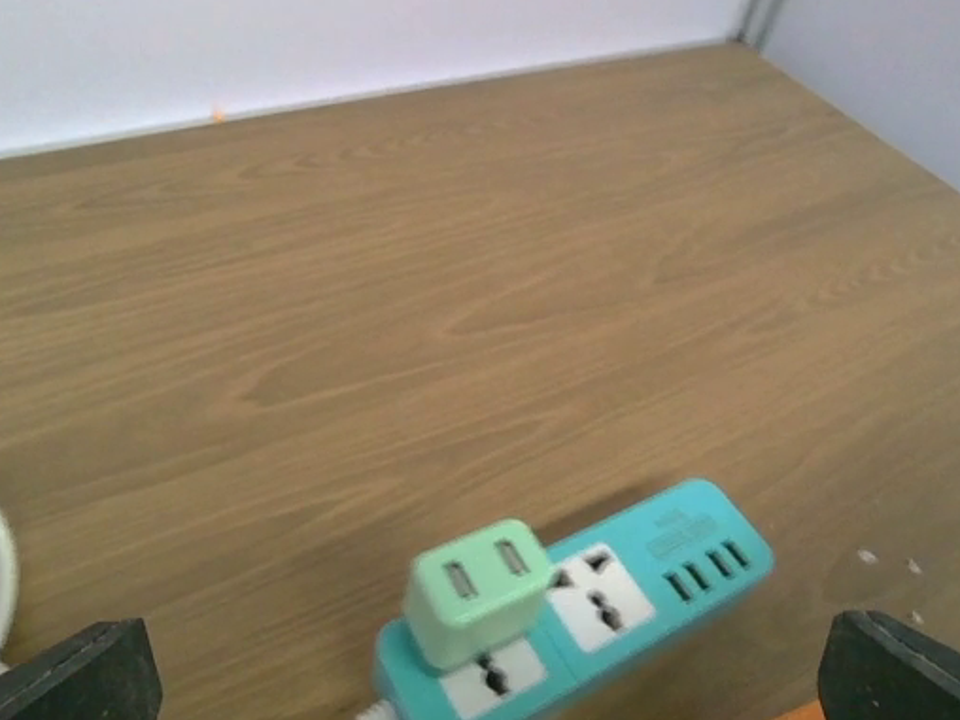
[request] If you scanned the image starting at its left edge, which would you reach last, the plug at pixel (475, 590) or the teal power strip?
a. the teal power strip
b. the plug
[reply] a.
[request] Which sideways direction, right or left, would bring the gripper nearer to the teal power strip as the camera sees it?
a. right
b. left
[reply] a.
